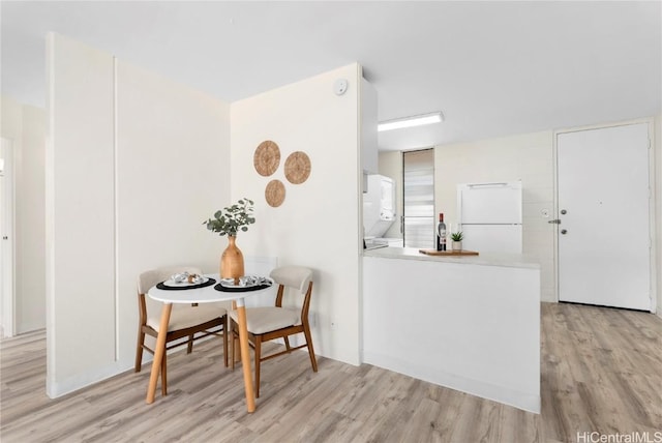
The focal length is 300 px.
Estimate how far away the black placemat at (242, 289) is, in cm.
203.5
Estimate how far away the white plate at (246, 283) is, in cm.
216.0
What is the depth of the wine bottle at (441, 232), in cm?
254.3
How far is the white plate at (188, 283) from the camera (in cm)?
216.6
